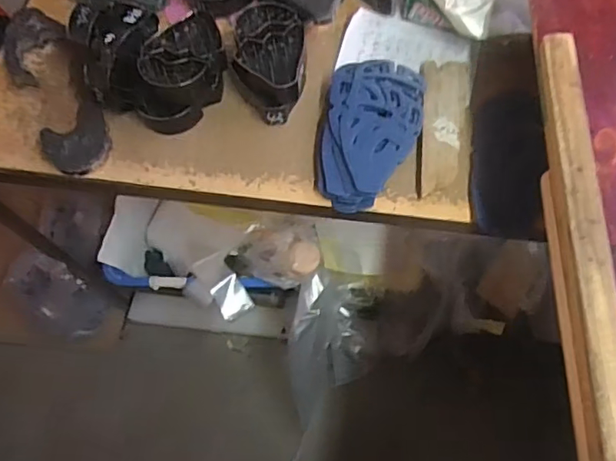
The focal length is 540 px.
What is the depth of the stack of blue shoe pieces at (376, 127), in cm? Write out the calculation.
Edge pixels: (387, 59), (348, 214)
True size ≈ 21.9 cm
Apparent size = sqrt((387 - 348)^2 + (214 - 59)^2) = 160 px
Depth = focal length * true size / apparent size = 540 * 21.9 / 160 = 73.9 cm
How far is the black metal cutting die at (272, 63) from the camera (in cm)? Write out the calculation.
Edge pixels: (273, 0), (268, 124)
True size ≈ 17.9 cm
Apparent size = sqrt((273 - 268)^2 + (124 - 0)^2) = 124 px
Depth = focal length * true size / apparent size = 540 * 17.9 / 124 = 78.0 cm
